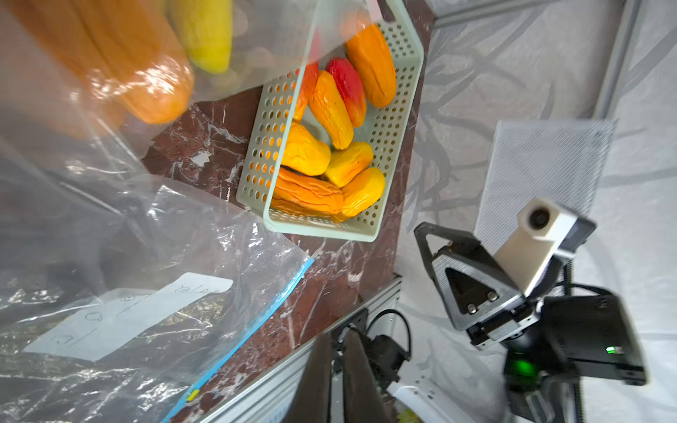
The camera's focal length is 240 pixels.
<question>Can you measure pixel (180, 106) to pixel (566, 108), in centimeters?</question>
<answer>73.6 cm</answer>
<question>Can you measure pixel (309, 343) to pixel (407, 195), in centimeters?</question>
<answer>51.1 cm</answer>
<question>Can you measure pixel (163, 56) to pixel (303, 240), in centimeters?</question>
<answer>30.2 cm</answer>
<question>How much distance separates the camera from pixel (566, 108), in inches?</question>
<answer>Looks like 20.8 in.</answer>
